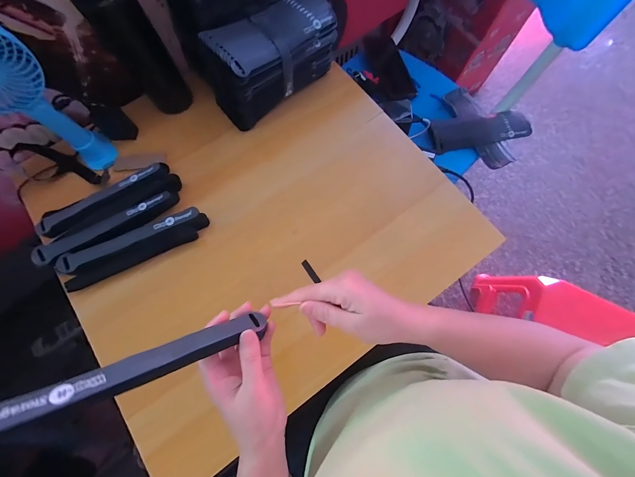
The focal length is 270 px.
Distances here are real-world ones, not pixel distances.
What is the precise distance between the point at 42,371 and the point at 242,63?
1.05 m

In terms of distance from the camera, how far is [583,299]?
0.69m

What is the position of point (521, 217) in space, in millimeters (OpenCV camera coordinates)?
(784, -82, 1057)

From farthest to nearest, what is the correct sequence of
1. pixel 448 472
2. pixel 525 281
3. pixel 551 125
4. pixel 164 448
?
pixel 551 125
pixel 525 281
pixel 164 448
pixel 448 472

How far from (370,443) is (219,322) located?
17.7cm

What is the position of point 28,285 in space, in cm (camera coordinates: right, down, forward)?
(-85.0, 13.7, 80.7)

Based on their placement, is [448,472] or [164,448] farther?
[164,448]

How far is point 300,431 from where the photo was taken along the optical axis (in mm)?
435

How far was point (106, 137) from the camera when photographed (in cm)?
49.4

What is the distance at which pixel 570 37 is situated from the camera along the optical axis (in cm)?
51.5

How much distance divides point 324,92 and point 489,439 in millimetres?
538

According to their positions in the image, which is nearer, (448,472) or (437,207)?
(448,472)

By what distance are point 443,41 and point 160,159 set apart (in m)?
1.07

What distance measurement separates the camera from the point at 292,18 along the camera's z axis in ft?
1.46

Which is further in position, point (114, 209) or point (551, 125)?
point (551, 125)

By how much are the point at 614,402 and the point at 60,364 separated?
1.27m

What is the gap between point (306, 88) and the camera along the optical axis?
52.5cm

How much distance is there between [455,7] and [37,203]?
1263mm

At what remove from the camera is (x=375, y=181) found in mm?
480

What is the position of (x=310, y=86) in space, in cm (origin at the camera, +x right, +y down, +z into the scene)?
(-1.3, -29.0, 52.4)

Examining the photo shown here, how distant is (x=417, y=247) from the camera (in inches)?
17.53

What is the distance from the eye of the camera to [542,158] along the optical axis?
116.0cm

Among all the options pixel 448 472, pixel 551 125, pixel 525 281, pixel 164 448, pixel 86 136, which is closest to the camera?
pixel 448 472
